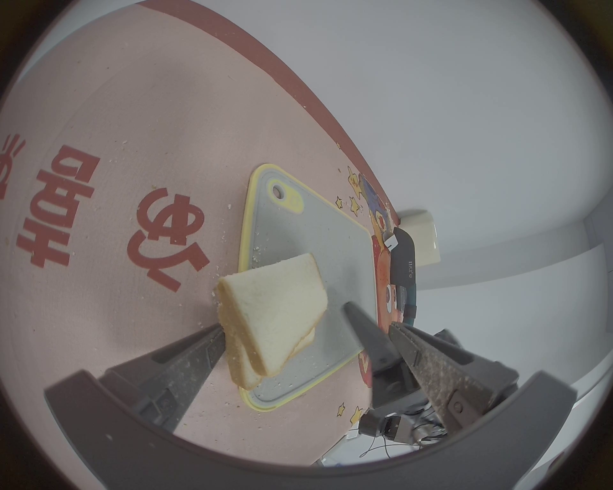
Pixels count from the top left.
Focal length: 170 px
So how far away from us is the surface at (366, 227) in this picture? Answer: 313 mm
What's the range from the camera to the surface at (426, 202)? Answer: 595 mm
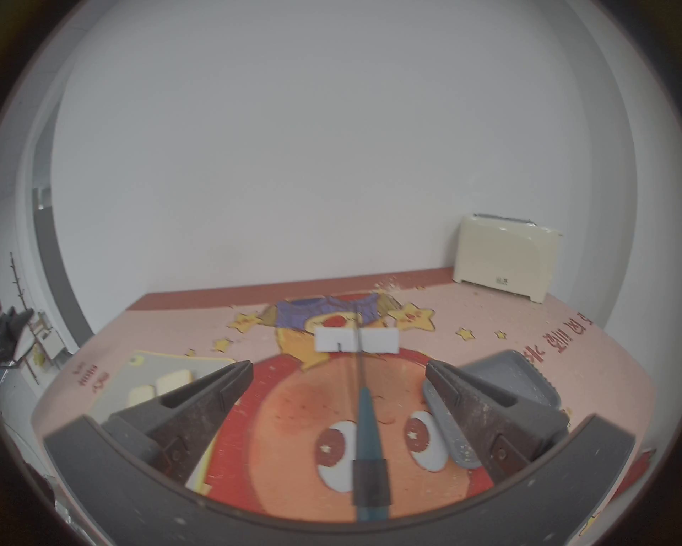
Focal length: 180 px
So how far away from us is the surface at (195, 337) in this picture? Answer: 270 mm
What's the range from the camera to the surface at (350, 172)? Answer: 372 mm
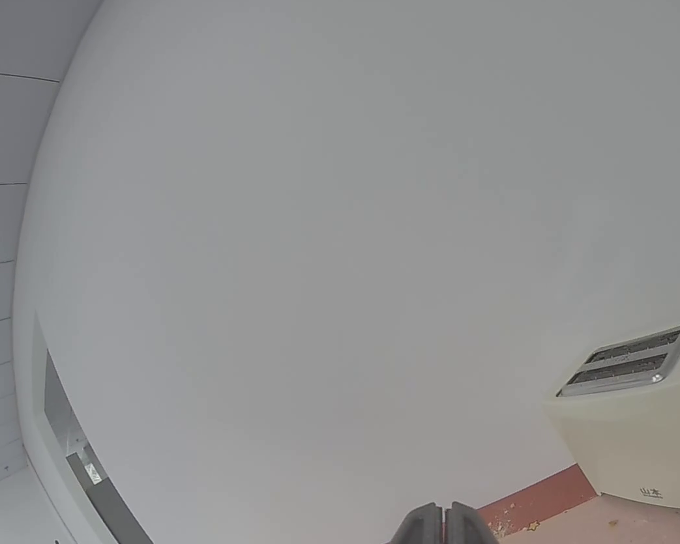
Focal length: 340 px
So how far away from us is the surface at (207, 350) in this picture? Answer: 746 mm
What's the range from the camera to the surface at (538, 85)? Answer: 373 mm
